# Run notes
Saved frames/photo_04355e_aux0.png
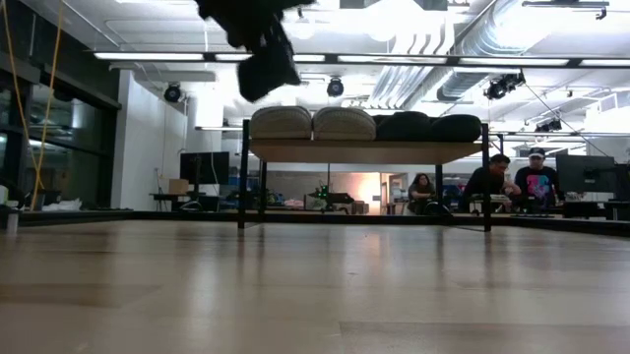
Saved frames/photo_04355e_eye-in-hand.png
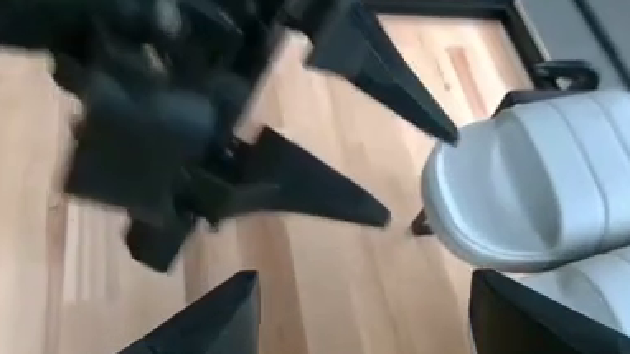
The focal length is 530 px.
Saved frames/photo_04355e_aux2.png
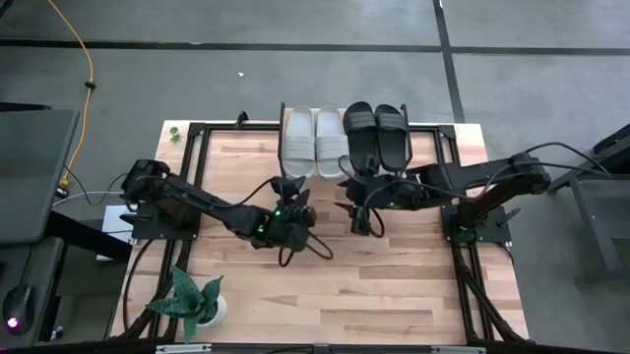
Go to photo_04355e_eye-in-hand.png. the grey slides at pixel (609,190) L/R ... right
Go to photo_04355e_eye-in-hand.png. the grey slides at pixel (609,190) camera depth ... 27.3 centimeters
